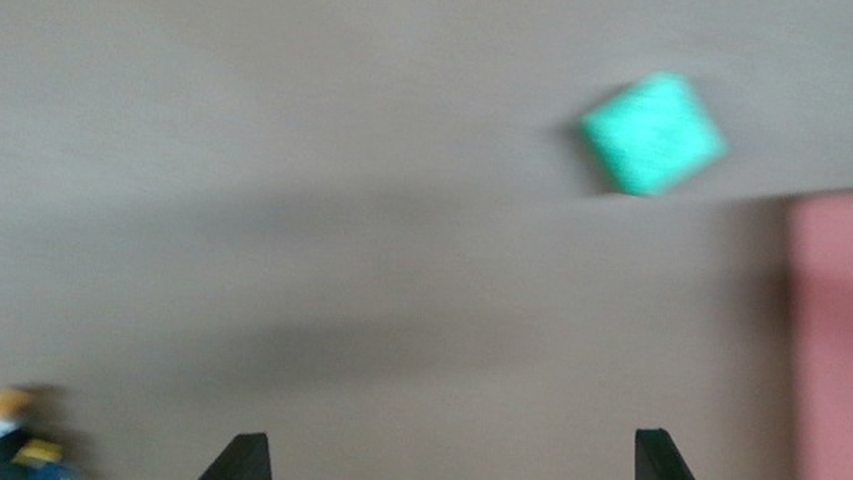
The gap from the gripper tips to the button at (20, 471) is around 34 cm.
